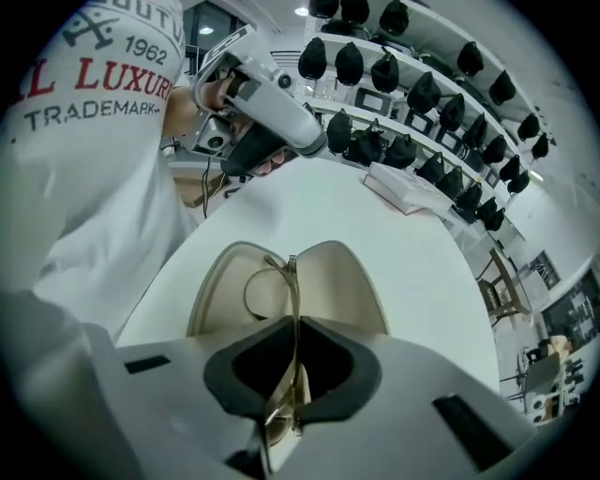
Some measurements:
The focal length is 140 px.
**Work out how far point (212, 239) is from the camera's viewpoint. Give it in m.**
0.185m.

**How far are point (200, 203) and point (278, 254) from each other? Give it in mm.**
1615mm.

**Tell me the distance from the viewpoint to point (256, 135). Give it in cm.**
11.9cm.

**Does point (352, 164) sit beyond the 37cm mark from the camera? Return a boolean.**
True

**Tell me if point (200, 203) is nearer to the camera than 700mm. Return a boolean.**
False

